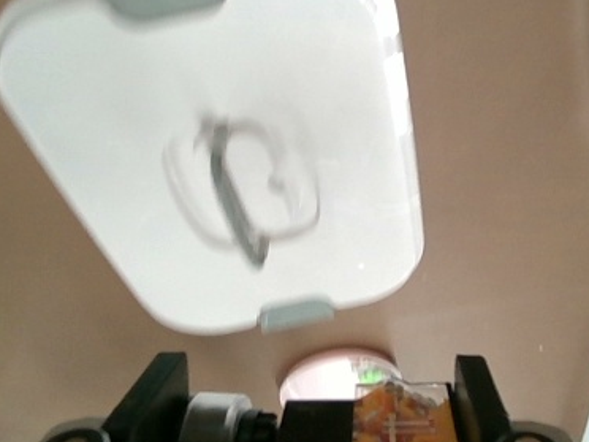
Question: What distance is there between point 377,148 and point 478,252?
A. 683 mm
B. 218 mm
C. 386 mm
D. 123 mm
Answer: C.

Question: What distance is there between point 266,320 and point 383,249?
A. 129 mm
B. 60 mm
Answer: A.

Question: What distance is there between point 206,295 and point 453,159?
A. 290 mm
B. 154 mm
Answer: A.

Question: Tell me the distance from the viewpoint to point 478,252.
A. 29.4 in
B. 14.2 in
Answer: A.

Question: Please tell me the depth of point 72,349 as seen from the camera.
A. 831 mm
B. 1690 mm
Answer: A.

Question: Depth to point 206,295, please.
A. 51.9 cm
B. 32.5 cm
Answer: A.

